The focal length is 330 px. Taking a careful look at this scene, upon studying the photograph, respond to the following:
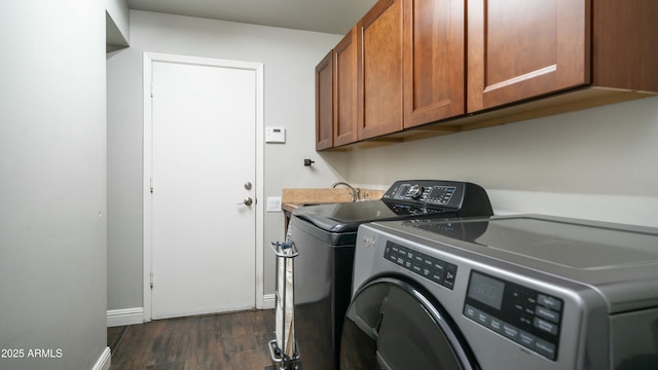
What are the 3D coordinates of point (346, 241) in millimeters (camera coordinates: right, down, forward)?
(59, 183, 1067)

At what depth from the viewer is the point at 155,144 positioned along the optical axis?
2588mm

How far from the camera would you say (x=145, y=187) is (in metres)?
2.56

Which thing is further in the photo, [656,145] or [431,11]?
[431,11]

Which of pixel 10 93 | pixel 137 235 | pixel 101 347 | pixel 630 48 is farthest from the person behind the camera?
pixel 137 235

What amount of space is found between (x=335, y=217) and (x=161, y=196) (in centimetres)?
195

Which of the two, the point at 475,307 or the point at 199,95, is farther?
the point at 199,95

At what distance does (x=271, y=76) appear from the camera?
112 inches

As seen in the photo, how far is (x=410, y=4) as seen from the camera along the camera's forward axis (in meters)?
1.42

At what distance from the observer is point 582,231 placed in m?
0.82

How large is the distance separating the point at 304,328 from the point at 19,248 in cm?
107

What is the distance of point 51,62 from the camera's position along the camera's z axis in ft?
4.36

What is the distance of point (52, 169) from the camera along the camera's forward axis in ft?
4.41

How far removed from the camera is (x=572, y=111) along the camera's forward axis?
1.09 meters

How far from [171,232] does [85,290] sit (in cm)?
101

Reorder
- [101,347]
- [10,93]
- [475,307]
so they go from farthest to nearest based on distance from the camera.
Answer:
[101,347] → [10,93] → [475,307]

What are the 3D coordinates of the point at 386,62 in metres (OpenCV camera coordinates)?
(0.29, -0.62, 1.64)

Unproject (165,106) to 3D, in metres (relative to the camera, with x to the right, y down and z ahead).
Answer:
(-1.31, -0.63, 2.60)

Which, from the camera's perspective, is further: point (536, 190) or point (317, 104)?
point (317, 104)

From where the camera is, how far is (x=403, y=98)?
58.9 inches

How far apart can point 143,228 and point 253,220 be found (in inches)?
33.2

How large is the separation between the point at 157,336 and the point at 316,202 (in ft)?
5.07

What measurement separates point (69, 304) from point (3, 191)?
664mm
